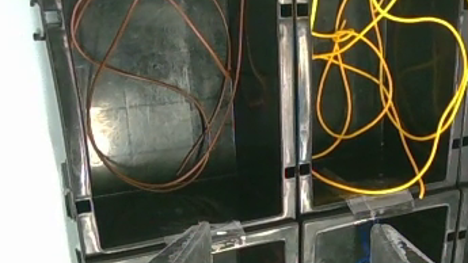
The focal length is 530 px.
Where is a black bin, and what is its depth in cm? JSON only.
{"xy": [147, 125], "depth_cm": 33.8}
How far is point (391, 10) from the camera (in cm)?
38.2
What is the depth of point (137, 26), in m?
0.318
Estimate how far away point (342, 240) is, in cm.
42.8
